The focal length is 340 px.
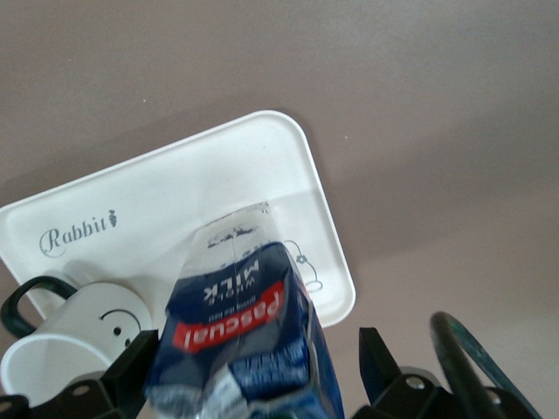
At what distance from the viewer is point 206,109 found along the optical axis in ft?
0.94

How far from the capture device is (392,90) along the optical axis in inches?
11.14

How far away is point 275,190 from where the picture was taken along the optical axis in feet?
1.00

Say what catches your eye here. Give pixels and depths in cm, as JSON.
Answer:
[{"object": "carton", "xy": [245, 305], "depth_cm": 14.0}, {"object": "tray", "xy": [218, 184], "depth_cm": 30.4}, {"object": "smiley cup", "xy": [79, 335], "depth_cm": 26.0}]

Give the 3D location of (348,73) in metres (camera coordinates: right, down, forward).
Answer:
(0.055, -0.114, 0.279)

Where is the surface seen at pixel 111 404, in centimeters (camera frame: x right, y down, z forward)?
(-5.1, 5.8, 9.9)

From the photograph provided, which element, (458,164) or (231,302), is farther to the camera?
(458,164)

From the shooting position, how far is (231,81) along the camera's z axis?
0.28 m

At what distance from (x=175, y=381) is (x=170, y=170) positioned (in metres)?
0.22

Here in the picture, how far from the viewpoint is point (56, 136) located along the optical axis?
0.29 meters

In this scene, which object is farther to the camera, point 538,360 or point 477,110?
point 538,360

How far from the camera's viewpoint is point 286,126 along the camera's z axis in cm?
28.7

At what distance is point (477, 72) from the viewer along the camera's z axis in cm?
27.8

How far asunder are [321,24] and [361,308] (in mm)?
270

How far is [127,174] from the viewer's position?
302 mm

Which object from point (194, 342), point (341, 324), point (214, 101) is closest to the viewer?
point (194, 342)

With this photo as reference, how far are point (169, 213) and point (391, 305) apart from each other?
0.24m
